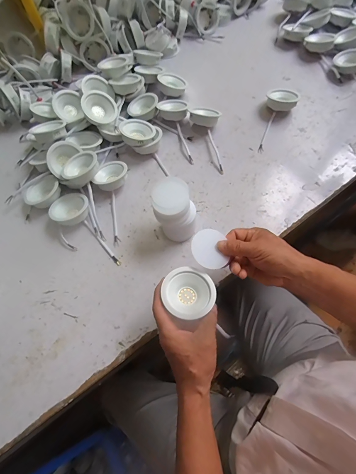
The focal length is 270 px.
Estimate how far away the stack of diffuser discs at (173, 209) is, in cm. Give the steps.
Edge pixels: (163, 179), (185, 241)
Physical size: about 11.2 cm
Size in pixels = sqrt((185 - 163)^2 + (241 - 179)^2) = 66 px
Distance = focal length * physical size / size in pixels = 270 * 11.2 / 66 = 45.8 cm
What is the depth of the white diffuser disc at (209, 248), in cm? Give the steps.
Edge pixels: (210, 228), (210, 269)
Physical size: about 5.8 cm
Size in pixels = 269 - 228 = 41 px
Distance = focal length * physical size / size in pixels = 270 * 5.8 / 41 = 38.2 cm
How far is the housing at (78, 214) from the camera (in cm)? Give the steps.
Edge pixels: (79, 192), (117, 265)
Physical size: about 14.9 cm
Size in pixels = sqrt((117 - 79)^2 + (265 - 192)^2) = 82 px
Distance = focal length * physical size / size in pixels = 270 * 14.9 / 82 = 49.1 cm
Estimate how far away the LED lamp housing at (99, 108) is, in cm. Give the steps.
Edge pixels: (81, 107), (117, 107)
Physical size: about 7.5 cm
Size in pixels = 117 - 81 = 36 px
Distance = focal length * physical size / size in pixels = 270 * 7.5 / 36 = 56.2 cm
